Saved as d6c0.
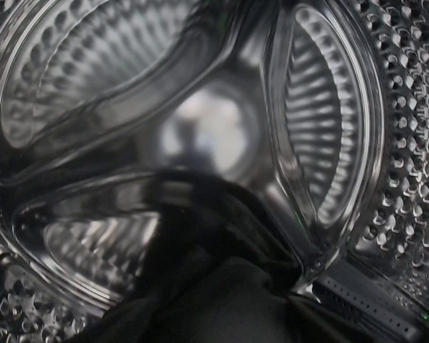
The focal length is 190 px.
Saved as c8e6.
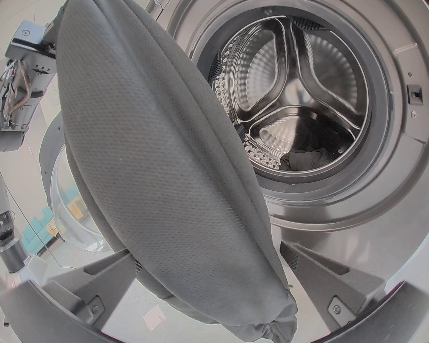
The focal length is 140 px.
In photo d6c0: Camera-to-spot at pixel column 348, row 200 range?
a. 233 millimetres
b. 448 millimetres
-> a
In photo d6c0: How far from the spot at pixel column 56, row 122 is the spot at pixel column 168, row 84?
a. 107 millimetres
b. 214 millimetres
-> a
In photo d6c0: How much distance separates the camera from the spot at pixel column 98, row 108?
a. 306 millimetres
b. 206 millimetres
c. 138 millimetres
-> c
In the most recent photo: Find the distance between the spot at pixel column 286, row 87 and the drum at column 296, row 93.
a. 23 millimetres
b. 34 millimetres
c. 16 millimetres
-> b
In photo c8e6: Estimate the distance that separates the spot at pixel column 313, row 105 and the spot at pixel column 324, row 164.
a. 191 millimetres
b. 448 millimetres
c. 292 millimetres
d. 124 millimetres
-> a
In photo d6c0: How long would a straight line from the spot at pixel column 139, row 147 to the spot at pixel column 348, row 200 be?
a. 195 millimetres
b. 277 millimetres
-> b
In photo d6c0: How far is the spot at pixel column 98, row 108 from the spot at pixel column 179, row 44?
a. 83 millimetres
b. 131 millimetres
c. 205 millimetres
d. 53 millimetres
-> a
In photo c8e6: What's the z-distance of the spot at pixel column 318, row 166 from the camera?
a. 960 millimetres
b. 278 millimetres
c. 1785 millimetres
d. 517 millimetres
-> b
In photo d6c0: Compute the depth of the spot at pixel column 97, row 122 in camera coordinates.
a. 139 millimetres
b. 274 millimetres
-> a
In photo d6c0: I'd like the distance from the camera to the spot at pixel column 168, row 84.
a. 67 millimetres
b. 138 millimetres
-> b
